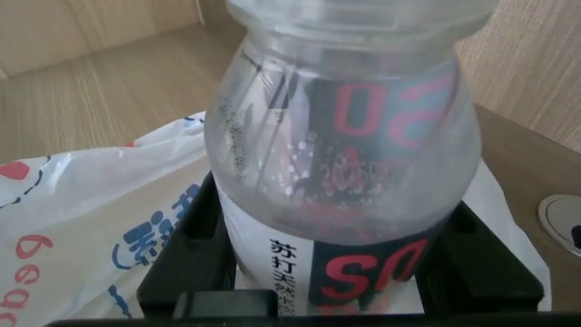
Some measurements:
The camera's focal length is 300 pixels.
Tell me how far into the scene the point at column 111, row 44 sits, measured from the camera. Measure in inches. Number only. 19.5
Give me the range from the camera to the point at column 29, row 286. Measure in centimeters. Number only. 16.6
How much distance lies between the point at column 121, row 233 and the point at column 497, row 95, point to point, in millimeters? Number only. 377
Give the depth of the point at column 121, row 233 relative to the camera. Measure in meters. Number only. 0.182
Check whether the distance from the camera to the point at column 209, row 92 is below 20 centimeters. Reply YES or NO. NO
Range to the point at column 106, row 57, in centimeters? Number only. 49.1
